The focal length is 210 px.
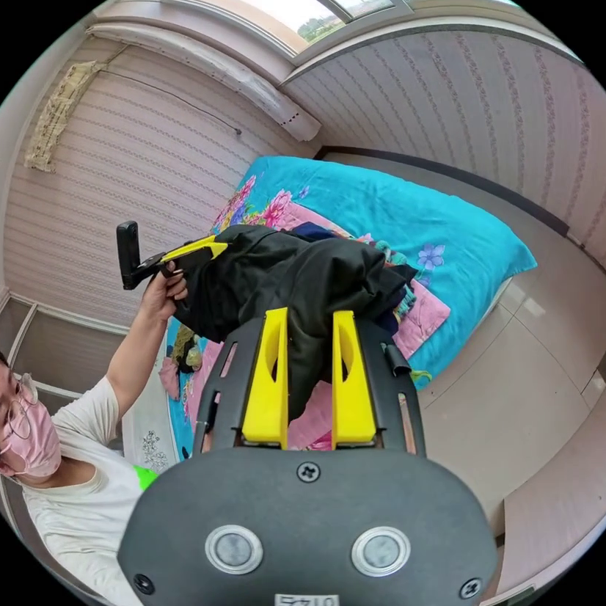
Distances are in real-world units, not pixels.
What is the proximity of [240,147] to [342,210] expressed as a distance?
1.394 meters

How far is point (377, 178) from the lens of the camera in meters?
0.510

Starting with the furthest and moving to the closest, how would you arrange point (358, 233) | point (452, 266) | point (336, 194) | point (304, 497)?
point (336, 194) > point (358, 233) > point (452, 266) > point (304, 497)

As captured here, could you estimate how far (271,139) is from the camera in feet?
4.598

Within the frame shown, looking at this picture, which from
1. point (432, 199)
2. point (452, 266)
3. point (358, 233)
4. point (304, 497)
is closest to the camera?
point (304, 497)

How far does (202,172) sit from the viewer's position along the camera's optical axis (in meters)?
1.332

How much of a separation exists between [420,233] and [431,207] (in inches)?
2.96

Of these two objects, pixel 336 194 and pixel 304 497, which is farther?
pixel 336 194

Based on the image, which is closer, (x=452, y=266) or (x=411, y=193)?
(x=452, y=266)

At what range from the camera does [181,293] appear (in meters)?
0.328

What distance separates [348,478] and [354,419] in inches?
0.90

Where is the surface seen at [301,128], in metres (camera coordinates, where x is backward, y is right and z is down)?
(-1.246, -0.014, -1.323)

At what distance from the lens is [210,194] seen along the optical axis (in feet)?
4.835

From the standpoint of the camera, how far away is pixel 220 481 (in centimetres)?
4.0

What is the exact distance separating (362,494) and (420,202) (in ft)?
1.746

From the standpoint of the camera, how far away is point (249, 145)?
1.367m

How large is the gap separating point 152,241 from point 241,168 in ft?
3.155

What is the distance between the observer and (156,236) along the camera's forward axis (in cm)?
142.8

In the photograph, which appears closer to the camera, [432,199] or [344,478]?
[344,478]

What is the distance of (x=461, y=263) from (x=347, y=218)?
1.072ft

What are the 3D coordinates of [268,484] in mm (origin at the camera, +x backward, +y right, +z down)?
(-40, -9, 46)

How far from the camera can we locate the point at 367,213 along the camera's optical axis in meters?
0.499

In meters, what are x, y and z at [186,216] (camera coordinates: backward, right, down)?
(-1.480, -0.967, -0.722)
